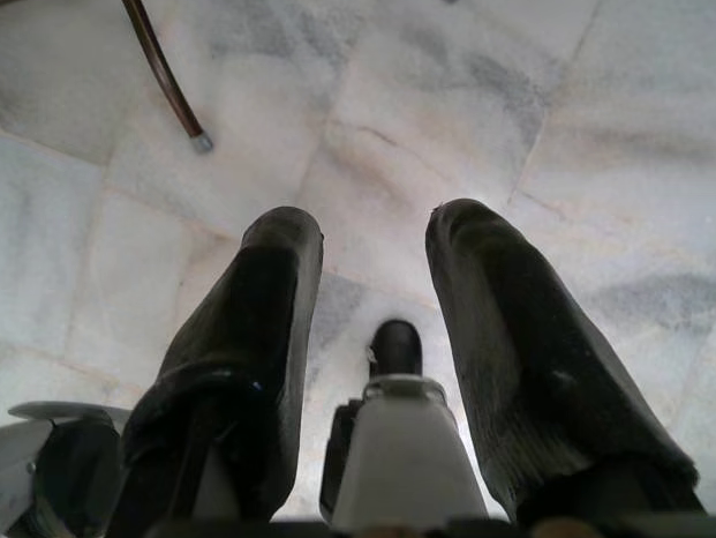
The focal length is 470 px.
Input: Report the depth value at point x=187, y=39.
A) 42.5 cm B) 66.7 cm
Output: B
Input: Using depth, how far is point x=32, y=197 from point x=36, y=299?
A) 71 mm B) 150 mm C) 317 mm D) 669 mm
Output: B
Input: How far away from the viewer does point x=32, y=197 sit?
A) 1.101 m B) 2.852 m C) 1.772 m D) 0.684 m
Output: D
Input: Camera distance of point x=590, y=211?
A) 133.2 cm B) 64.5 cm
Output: B
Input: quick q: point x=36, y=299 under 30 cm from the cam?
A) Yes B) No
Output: B
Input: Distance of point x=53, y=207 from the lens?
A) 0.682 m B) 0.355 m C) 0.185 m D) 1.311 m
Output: A
